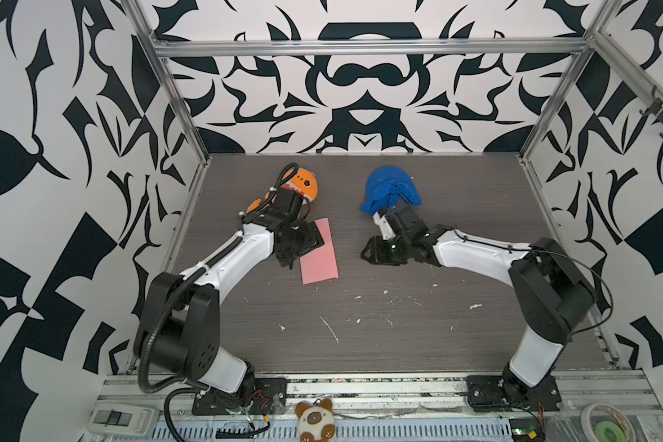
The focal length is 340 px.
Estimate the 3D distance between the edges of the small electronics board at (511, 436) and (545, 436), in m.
0.066
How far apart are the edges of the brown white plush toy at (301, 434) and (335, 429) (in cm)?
6.9
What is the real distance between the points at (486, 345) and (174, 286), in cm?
71.9
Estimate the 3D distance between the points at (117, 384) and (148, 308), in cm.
52.1
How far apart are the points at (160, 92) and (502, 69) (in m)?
1.037
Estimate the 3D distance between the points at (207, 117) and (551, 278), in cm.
108.3
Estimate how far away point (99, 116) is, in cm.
77.0
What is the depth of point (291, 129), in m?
1.203
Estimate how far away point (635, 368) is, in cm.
81.2
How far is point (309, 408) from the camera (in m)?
0.720
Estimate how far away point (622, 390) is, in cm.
77.2
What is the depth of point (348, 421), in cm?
72.3
